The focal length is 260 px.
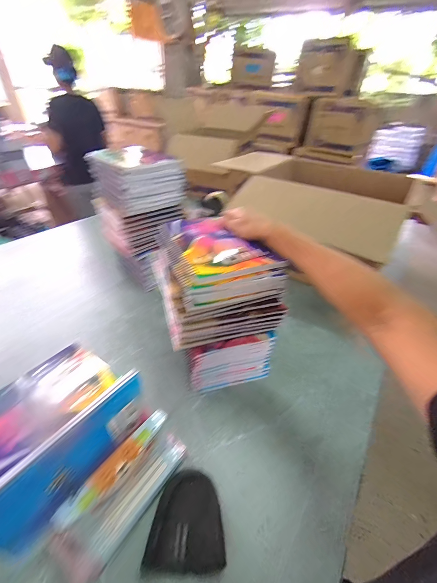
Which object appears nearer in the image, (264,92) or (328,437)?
(328,437)

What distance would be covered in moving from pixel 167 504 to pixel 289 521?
7.00 inches

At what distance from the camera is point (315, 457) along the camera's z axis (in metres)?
0.448

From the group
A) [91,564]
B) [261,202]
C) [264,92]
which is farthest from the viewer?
[264,92]

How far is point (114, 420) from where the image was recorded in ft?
1.124

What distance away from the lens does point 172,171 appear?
0.684m

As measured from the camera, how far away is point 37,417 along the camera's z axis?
40.8cm

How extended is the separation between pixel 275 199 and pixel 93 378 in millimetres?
900

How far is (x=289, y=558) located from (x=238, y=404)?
0.215 m

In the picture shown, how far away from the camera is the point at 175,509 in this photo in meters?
0.370

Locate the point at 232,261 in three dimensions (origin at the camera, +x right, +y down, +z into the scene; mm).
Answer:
(21, -44, 383)

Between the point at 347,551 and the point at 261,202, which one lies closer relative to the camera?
the point at 347,551

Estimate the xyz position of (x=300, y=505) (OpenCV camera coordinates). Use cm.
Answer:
(12.4, 32.2, 39.5)

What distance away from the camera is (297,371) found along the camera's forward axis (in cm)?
59.2

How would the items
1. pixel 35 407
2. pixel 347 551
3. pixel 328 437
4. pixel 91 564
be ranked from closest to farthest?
pixel 91 564
pixel 347 551
pixel 35 407
pixel 328 437

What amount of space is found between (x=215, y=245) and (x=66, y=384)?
1.146ft

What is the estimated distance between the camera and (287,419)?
0.499m

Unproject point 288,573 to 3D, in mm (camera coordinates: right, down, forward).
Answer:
(90, 364, 337)

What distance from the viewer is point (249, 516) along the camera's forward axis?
0.376 meters

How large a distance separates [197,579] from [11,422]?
0.338 m

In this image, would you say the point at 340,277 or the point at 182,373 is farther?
the point at 182,373

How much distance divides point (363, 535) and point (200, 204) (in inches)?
44.32

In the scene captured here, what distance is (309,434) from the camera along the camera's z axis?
1.578 ft
